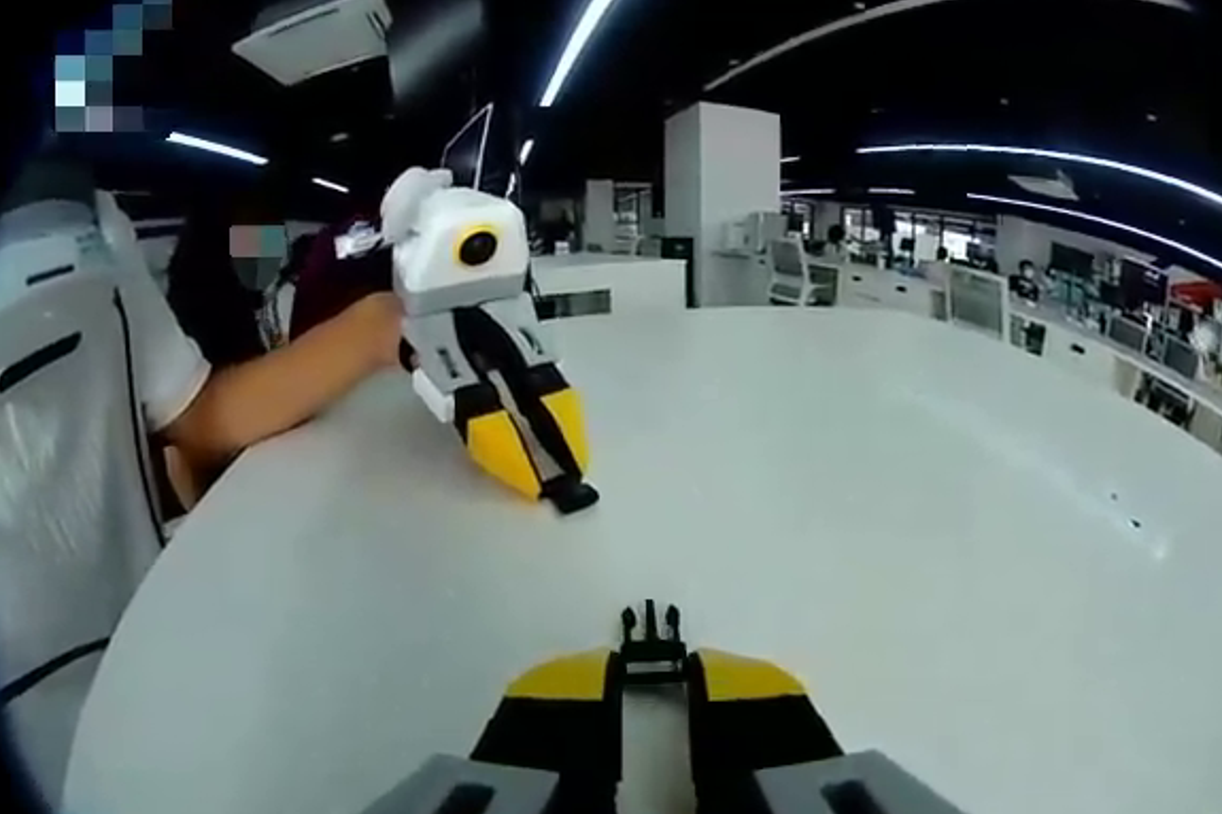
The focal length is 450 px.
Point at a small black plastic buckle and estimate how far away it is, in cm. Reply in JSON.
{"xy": [653, 655], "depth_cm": 12.7}
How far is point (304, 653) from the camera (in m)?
0.118
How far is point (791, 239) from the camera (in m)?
3.139
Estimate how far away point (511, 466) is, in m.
0.210
